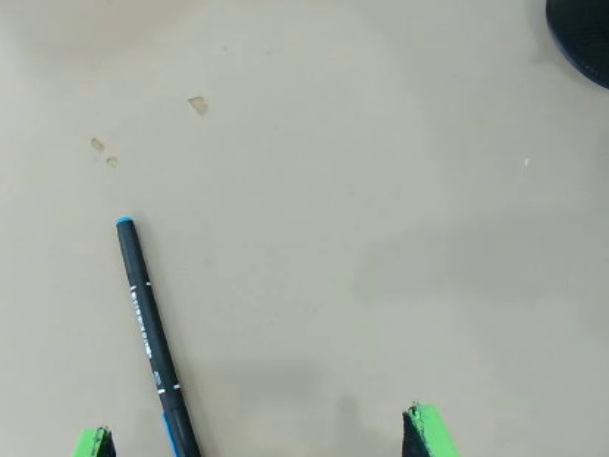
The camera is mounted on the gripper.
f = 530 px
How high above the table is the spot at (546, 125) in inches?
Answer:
Roughly 0.0 inches.
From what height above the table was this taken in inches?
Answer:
Roughly 9.7 inches.
